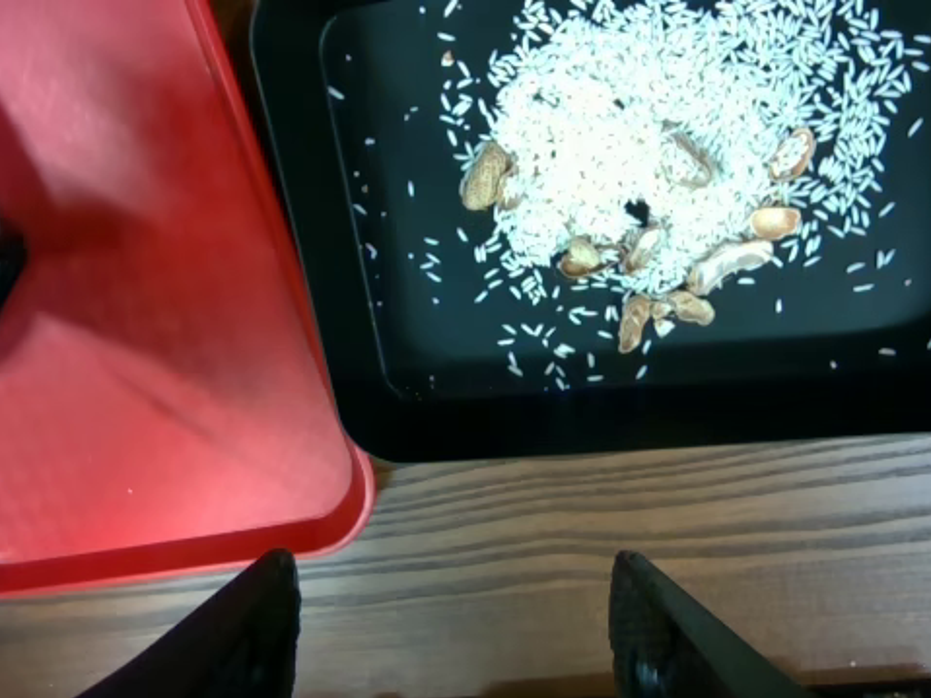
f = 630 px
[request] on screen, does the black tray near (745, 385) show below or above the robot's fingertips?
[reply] In the photo, the black tray near (745, 385) is above the robot's fingertips.
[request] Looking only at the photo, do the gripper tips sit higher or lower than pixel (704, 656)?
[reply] In the photo, the gripper tips appear higher than pixel (704, 656).
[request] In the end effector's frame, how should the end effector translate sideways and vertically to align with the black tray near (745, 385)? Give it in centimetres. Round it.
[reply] It's 12 centimetres right and 5 centimetres down in the gripper's frame.
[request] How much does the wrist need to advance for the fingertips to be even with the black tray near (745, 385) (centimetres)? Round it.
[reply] Something like 16 centimetres.
